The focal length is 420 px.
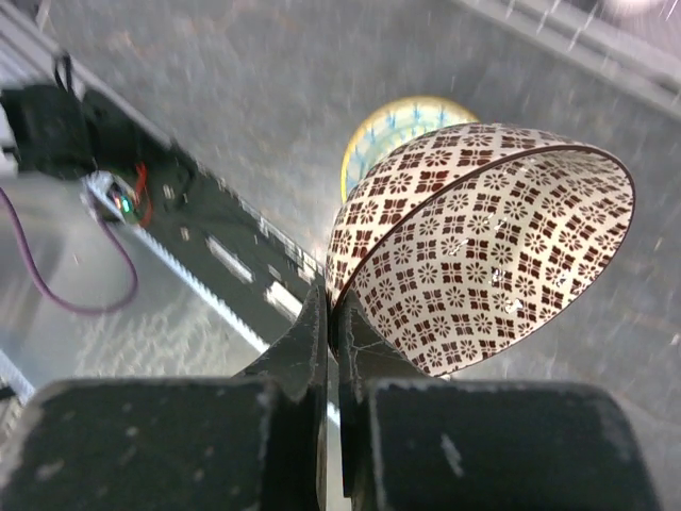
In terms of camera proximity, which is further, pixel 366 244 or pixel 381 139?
pixel 381 139

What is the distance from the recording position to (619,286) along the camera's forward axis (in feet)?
1.128

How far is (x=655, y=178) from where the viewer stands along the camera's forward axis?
326 millimetres

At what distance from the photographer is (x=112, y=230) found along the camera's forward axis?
0.542 meters

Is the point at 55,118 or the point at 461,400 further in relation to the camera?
the point at 55,118

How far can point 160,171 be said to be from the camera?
49.5 cm

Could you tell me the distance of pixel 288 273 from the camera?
1.494 ft

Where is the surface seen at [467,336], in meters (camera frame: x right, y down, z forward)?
(0.057, 0.036, 0.185)

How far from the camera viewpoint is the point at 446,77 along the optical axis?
1.223 feet

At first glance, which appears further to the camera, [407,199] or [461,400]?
[407,199]

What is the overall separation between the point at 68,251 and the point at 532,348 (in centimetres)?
59.7

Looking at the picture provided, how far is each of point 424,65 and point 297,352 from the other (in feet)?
1.181

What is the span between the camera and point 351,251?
120 millimetres

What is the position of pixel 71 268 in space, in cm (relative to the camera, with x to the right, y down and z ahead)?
(-37.6, 1.7, 57.7)

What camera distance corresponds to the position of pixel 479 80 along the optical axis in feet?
1.192

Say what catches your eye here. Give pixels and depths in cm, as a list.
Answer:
- brown-patterned bowl (479, 245): 18.4 cm

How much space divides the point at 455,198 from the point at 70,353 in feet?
2.072

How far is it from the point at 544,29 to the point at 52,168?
0.461 meters
